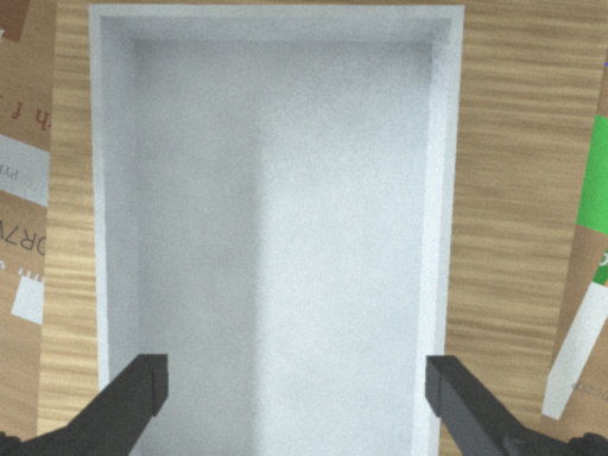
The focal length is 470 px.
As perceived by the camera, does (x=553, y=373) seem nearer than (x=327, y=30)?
No

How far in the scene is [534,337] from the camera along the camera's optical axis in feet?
0.840

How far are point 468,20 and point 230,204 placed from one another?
156 mm

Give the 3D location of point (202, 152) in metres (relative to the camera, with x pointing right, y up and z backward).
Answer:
(-0.055, 0.040, -0.252)

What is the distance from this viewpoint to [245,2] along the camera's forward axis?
24.5 cm

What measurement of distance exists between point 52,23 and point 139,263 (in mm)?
137

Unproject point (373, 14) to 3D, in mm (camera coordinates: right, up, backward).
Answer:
(30, 92, -203)

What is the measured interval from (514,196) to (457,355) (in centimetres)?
9.2

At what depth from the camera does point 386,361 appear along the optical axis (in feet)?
0.850

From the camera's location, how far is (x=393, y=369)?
259 mm

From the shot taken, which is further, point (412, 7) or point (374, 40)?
point (374, 40)

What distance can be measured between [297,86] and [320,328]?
131 millimetres

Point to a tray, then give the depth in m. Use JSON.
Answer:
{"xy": [276, 219], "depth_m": 0.254}

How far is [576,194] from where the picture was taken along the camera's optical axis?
0.246 metres

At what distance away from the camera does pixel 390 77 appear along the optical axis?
0.242 metres

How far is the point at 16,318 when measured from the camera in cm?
27.2

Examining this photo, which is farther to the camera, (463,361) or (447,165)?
(463,361)

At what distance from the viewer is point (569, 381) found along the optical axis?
258 mm
